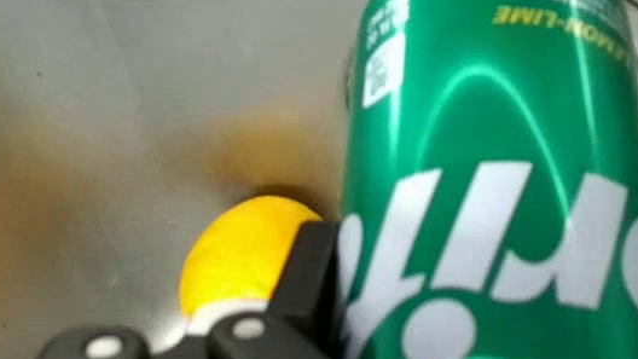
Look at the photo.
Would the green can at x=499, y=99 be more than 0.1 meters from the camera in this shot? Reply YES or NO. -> YES.
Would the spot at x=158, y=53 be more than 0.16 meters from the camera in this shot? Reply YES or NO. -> YES.
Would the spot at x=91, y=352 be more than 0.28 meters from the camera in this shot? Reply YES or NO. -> NO.
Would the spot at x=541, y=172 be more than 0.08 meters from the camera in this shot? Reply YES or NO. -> YES.
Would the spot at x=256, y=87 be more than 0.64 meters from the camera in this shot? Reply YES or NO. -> NO.
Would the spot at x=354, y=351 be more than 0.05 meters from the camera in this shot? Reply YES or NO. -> YES.
